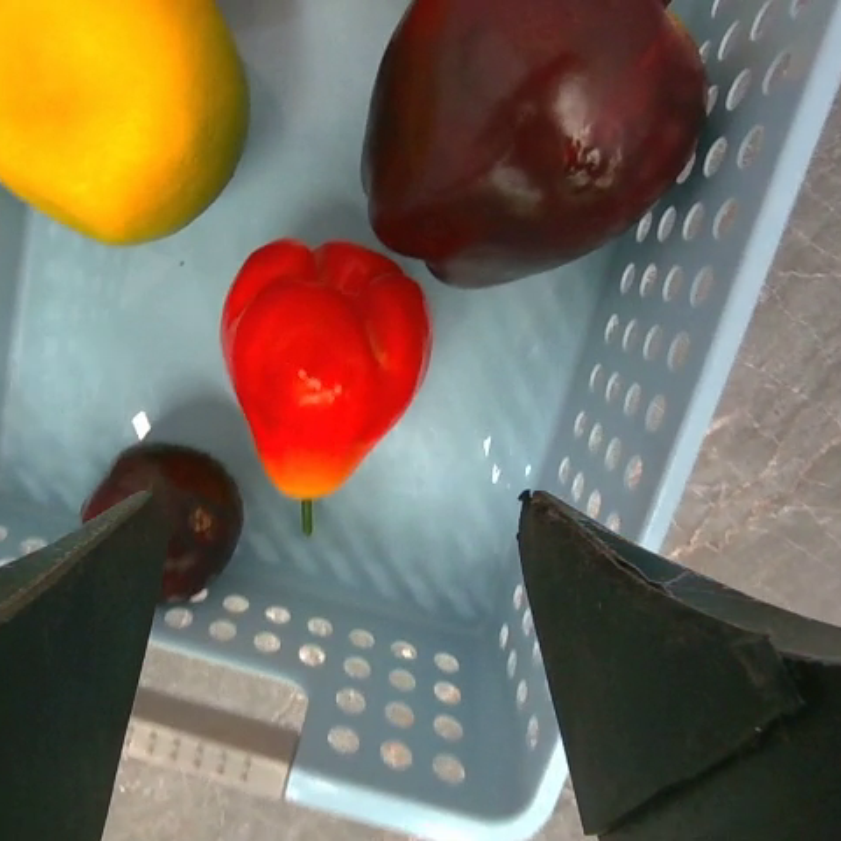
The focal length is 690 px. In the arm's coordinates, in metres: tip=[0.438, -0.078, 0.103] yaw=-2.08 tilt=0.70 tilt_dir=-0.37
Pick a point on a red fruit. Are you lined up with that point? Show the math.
Red fruit: at (323, 368)
Where the gripper would land if lowered straight down: (358, 456)
Gap right in the image ~ -0.007 m
Gap up in the image ~ 0.026 m
Image right, in the arm's axes = (cos(yaw), sin(yaw)) = (cos(-2.08), sin(-2.08)) = (-0.487, -0.873)
Image up, in the arm's axes = (-sin(yaw), cos(yaw)) = (0.873, -0.487)
Move = gap right * image right + gap up * image up = -0.007 * (-0.487, -0.873) + 0.026 * (0.873, -0.487) = (0.026, -0.007) m
New position = tip + move = (0.438, -0.078) + (0.026, -0.007) = (0.464, -0.085) m
Distance to move = sqrt(0.026**2 + (-0.007)**2) = 0.027 m
Lined up (within 0.02 m)? 0.027 >= 0.02, so no
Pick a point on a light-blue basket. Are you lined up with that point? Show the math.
Light-blue basket: at (629, 473)
Where the gripper would land if lowered straight down: (358, 456)
Gap right in the image ~ 0.067 m
Gap up in the image ~ 0.002 m
Image right, in the arm's axes = (cos(yaw), sin(yaw)) = (cos(-2.08), sin(-2.08)) = (-0.487, -0.873)
Image up, in the arm's axes = (-sin(yaw), cos(yaw)) = (0.873, -0.487)
Move = gap right * image right + gap up * image up = 0.067 * (-0.487, -0.873) + 0.002 * (0.873, -0.487) = (-0.031, -0.059) m
New position = tip + move = (0.438, -0.078) + (-0.031, -0.059) = (0.407, -0.137) m
Distance to move = sqrt((-0.031)**2 + (-0.059)**2) = 0.067 m
Lined up (within 0.02 m)? 0.067 >= 0.02, so no
